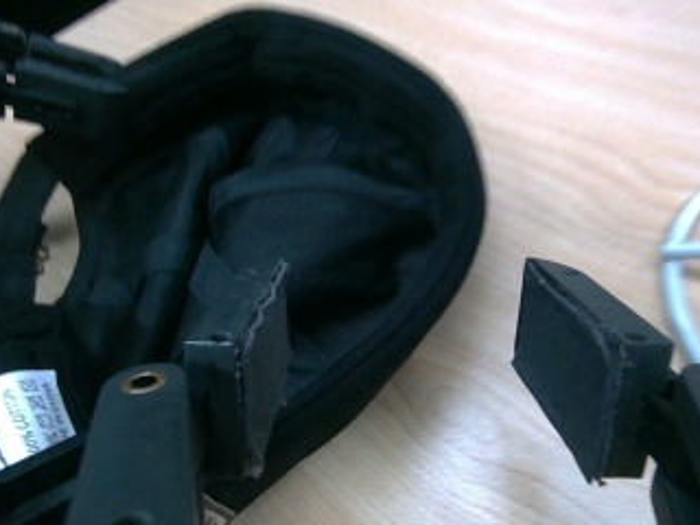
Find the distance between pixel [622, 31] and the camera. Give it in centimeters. 23.9 cm.
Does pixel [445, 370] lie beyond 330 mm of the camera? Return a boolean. False
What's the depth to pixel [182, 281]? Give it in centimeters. 18.0 cm.
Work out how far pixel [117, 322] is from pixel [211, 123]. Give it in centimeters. 10.1 cm.
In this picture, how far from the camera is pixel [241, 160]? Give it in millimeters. 225 mm.
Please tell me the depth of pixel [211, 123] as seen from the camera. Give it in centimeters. 22.8 cm.
